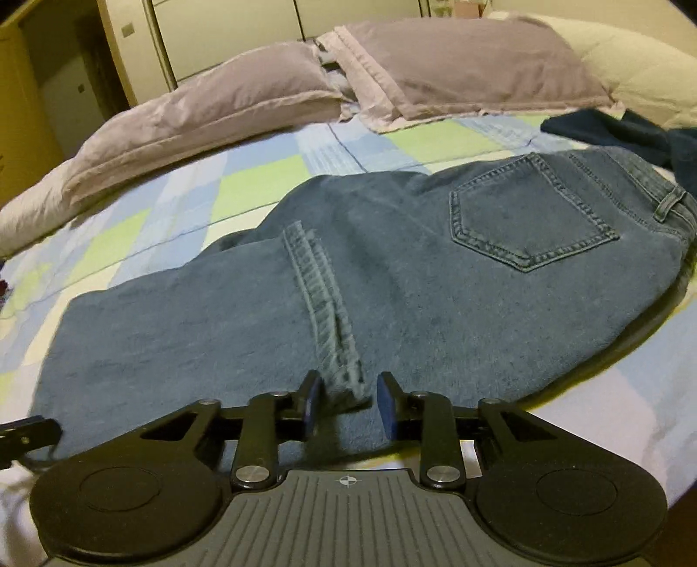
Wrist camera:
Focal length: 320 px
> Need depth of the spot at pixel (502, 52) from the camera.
Roughly 20.2 inches from the viewpoint.
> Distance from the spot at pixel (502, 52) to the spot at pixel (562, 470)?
Approximately 32.7 inches.
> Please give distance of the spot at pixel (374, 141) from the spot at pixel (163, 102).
It's about 20.5 inches.
